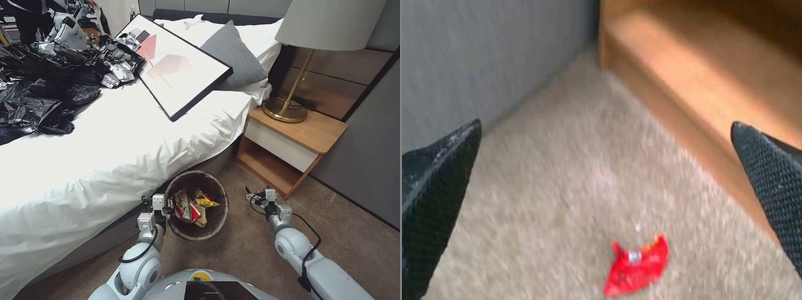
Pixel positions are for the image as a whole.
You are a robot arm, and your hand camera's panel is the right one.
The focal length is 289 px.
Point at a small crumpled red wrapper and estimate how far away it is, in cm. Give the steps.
Pixel: (638, 271)
Edge pixels: (609, 271), (669, 259)
Span in the image = √((669 − 609)² + (271 − 259)²) = 61 px
True span ≈ 6.8 cm
Depth = focal length × true span / span in the image = 289 × 6.8 / 61 = 32.2 cm
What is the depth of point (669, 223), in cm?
35.8
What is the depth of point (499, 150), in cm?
42.0
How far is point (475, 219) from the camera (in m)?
0.362
